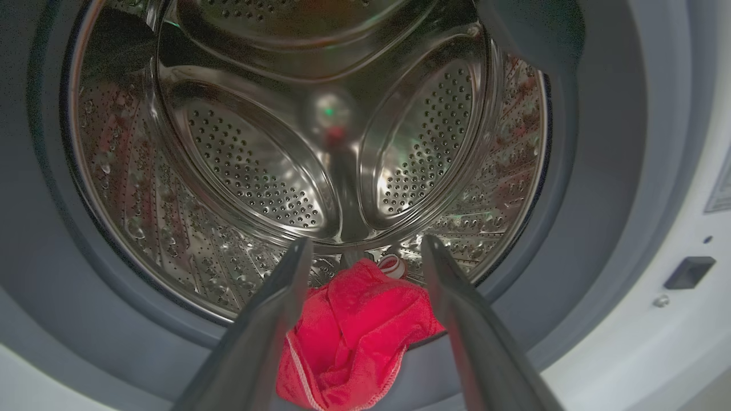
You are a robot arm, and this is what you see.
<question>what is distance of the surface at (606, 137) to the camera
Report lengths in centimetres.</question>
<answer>11.1</answer>
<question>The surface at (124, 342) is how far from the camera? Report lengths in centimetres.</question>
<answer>18.0</answer>
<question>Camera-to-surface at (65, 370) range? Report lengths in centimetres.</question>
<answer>15.1</answer>
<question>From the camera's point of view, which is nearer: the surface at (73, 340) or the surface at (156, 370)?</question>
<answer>surface at (73, 340)</answer>
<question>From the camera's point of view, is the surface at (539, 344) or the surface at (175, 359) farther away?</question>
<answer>surface at (175, 359)</answer>
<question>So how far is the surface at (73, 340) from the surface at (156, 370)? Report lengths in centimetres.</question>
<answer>5.2</answer>
